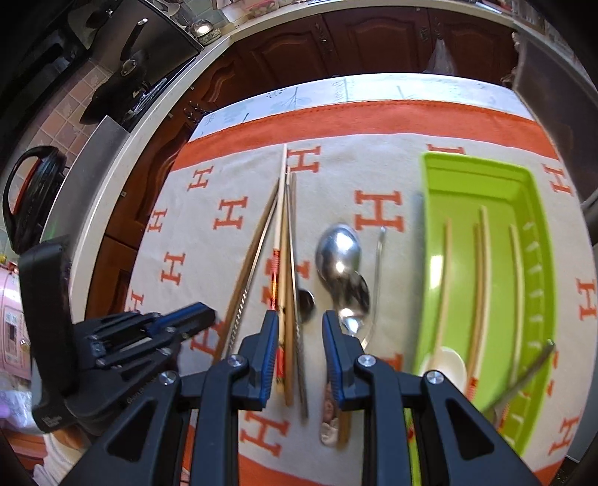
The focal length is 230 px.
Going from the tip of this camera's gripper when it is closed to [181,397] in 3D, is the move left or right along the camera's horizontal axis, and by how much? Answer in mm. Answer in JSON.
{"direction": "left", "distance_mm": 44}

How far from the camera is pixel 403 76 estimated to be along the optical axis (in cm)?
26.6

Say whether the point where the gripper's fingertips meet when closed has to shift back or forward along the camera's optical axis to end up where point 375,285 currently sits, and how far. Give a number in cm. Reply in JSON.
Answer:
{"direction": "forward", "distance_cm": 5.3}

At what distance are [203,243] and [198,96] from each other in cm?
55.9

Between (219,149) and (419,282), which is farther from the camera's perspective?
(219,149)

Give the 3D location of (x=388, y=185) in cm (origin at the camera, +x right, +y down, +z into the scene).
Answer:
(8.8, -7.2, 20.7)

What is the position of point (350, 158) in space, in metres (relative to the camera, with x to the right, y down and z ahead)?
(0.056, -0.110, 0.234)

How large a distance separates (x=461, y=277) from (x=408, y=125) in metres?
0.192

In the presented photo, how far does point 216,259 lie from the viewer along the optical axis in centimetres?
25.3

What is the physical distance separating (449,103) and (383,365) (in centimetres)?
34.1

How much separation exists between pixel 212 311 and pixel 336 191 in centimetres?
16.5

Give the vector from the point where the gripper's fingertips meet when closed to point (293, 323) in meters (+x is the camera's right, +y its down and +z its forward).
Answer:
(-0.007, 0.019, 0.057)

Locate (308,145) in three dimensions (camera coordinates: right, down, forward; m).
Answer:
(0.010, -0.139, 0.263)

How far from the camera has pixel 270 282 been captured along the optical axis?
210mm

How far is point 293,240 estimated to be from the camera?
22.4 centimetres

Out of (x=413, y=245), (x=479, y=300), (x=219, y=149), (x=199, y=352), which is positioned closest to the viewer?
(x=479, y=300)

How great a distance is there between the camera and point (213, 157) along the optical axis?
332 millimetres

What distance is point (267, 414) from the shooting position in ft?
0.569

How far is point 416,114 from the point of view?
0.225 m

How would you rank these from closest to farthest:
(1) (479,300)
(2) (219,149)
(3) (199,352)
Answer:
(1) (479,300), (3) (199,352), (2) (219,149)

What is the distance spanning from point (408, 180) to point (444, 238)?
0.071 meters

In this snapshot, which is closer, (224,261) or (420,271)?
(420,271)

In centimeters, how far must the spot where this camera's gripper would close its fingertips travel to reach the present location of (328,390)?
8.2

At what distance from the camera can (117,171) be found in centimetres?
33.4

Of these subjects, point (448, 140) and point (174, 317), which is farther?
point (448, 140)

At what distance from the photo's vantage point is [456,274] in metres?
0.156

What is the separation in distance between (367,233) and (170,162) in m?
0.531
